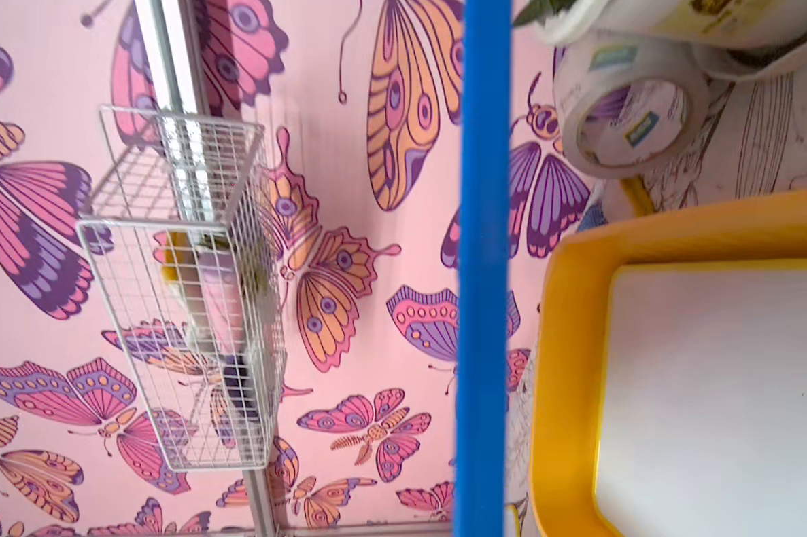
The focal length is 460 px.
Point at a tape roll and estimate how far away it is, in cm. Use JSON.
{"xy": [642, 119], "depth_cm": 37.7}
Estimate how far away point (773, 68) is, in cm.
26.2
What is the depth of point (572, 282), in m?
0.418
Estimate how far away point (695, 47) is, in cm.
30.0
